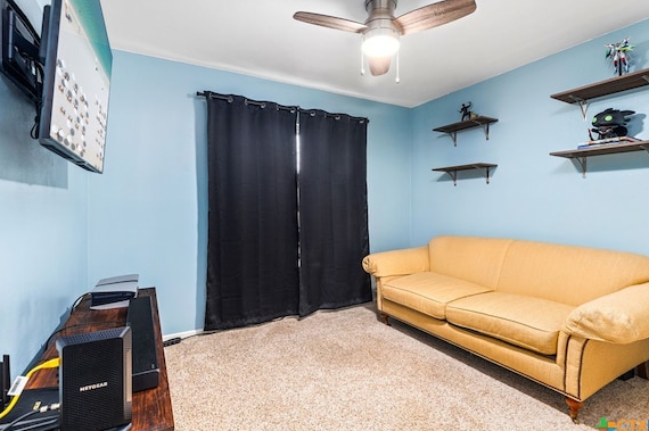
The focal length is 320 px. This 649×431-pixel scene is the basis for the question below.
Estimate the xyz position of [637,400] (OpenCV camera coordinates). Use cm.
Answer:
(183, 109, 190)

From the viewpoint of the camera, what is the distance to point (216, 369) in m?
2.34

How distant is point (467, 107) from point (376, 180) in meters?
1.25

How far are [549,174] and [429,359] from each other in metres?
1.84

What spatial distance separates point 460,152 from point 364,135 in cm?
108

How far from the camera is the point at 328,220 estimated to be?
348 cm

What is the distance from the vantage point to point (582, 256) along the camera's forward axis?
2.32m

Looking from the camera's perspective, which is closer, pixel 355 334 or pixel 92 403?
pixel 92 403

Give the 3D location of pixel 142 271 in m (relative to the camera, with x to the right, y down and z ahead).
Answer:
(-1.51, 0.46, 2.73)

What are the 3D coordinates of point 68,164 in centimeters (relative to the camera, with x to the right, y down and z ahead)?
(-143, -29, 183)

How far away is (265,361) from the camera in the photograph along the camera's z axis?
8.00ft

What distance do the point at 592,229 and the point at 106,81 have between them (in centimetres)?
337

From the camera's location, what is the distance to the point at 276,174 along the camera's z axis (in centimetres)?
320

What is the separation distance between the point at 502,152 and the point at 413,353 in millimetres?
2047

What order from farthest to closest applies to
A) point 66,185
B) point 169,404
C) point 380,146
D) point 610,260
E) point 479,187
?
point 380,146 > point 479,187 > point 610,260 > point 66,185 > point 169,404

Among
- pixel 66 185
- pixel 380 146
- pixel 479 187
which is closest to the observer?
pixel 66 185

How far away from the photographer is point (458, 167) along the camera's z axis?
330cm

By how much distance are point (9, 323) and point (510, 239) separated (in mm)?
3278

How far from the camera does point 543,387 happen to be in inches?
81.1

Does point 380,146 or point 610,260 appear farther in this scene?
point 380,146

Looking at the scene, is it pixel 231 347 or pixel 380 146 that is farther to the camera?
pixel 380 146

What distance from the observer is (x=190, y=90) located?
2.87 meters

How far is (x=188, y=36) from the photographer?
2419mm
